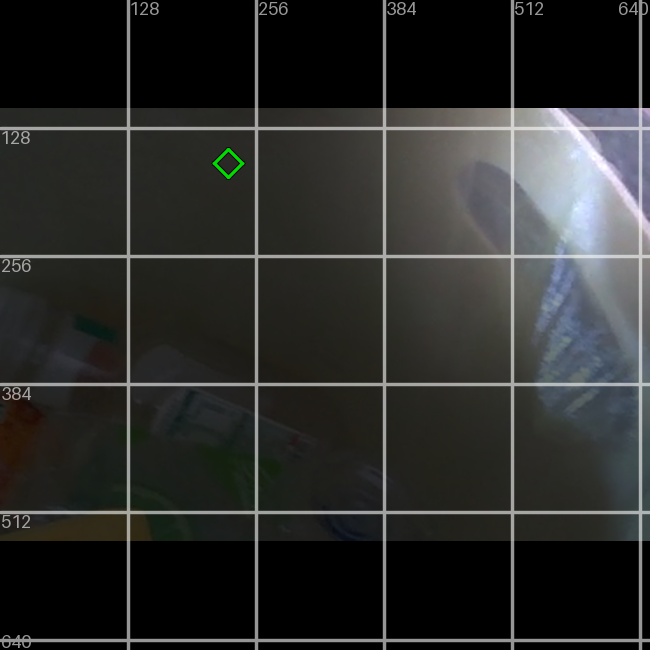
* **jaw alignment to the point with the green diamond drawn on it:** left 72 millimetres, up 3 millimetres
